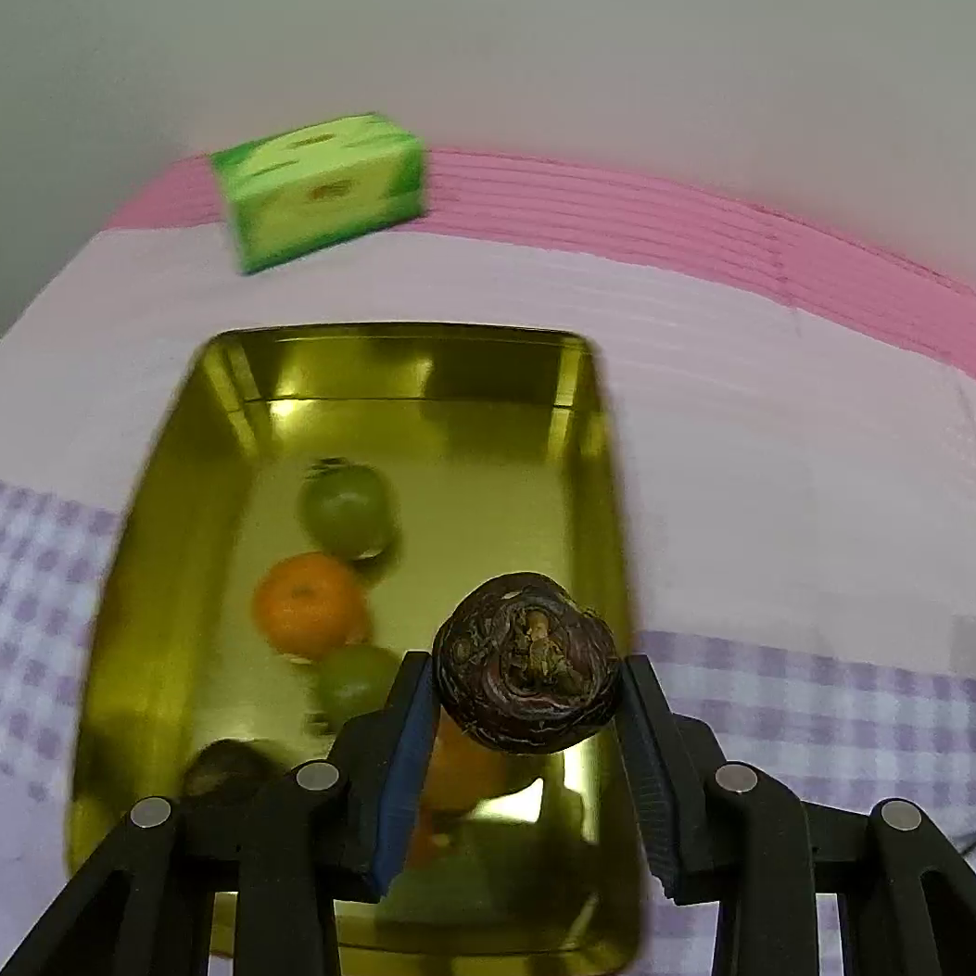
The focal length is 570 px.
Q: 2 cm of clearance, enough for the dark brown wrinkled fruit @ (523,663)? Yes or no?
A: No
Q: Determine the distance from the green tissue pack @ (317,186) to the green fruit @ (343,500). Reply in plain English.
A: roughly 22.6 cm
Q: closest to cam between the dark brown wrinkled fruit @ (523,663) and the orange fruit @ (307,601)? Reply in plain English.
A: The dark brown wrinkled fruit is nearer.
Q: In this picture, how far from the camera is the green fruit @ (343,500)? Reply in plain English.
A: 20.2 cm.
